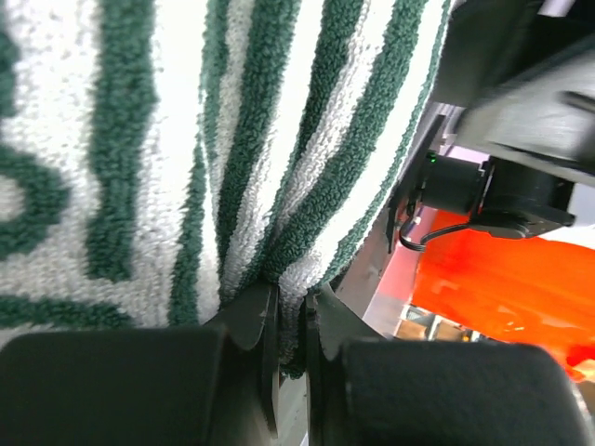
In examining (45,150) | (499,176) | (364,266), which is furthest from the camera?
(499,176)

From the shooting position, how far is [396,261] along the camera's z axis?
0.489 m

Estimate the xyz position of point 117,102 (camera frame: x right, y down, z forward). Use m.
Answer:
(-0.034, -0.023, 0.067)

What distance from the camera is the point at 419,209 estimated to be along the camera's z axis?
1.456ft

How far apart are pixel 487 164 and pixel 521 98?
12.08 inches

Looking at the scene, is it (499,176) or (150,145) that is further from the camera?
(499,176)

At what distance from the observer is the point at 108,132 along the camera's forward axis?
0.222 ft

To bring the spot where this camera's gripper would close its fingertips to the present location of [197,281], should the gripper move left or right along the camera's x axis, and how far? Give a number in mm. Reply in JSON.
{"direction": "left", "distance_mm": 24}

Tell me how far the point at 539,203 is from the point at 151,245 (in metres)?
0.374

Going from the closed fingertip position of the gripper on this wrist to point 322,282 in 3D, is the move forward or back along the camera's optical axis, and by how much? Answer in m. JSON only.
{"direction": "back", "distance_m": 0.037}

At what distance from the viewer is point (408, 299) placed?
76.3 centimetres

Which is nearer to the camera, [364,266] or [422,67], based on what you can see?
[422,67]

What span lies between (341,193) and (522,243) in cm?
65.0

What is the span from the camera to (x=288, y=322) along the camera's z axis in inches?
4.58

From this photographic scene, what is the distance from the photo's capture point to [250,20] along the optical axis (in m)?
0.085

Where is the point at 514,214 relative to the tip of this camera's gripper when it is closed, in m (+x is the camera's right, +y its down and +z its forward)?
(0.215, -0.031, 0.206)

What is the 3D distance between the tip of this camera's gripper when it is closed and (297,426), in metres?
0.208

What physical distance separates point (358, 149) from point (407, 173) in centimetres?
30.7

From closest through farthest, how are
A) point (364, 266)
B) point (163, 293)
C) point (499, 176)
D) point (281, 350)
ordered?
point (163, 293)
point (281, 350)
point (364, 266)
point (499, 176)

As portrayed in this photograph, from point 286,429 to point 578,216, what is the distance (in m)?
0.326

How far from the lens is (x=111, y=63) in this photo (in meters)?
0.064

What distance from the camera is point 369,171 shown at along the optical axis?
102 millimetres

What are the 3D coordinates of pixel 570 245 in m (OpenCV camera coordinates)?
(0.447, 0.032, 0.590)

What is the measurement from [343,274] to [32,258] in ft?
0.794

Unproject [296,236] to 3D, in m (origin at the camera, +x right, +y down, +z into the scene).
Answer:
(-0.001, 0.003, 0.107)

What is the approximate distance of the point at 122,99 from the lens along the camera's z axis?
6.7 centimetres

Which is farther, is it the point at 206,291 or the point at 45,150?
the point at 206,291
